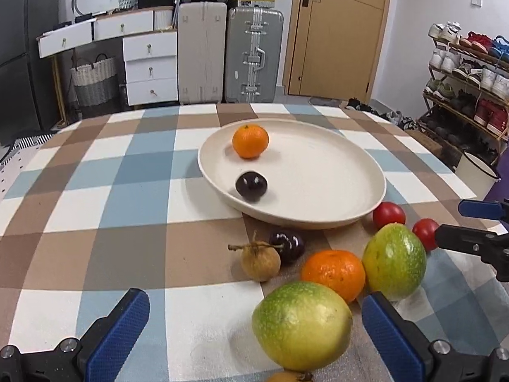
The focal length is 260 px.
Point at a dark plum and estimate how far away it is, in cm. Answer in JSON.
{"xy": [251, 186], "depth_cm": 24.5}
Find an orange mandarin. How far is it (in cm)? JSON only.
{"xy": [250, 141], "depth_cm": 29.7}
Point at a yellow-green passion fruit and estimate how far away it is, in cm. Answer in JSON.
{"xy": [302, 326], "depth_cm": 12.1}
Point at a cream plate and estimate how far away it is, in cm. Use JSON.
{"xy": [328, 181], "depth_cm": 30.7}
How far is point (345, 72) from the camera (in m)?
2.16
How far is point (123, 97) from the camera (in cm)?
163.5
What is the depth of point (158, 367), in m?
0.14
